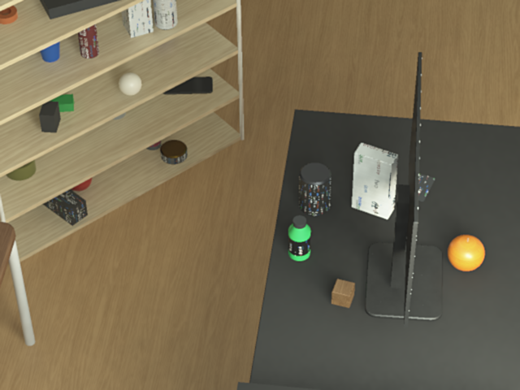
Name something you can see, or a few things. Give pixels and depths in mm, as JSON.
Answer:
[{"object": "box", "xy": [374, 180], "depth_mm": 3257}, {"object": "can", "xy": [314, 188], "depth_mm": 3265}]

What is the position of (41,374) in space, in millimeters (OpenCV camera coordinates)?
(-601, 494, 3899)

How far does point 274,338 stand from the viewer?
3.076 meters

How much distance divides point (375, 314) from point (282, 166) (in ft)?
4.647

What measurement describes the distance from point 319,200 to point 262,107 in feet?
4.629

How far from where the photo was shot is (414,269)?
3199 mm

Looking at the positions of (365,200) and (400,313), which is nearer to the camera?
(400,313)

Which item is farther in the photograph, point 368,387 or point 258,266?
point 258,266

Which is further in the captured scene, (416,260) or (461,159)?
(461,159)

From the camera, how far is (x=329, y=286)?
317.9 cm

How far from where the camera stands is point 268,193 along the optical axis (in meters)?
4.384

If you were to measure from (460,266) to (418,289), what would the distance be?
4.31 inches

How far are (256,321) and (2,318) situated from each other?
28.52 inches

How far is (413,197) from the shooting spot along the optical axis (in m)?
2.797

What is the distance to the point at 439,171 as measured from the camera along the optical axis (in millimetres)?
3436

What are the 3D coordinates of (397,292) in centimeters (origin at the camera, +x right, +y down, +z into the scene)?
(30.6, 21.7, 315.0)

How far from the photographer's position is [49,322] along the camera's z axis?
4.029m

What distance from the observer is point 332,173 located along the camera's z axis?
3434mm
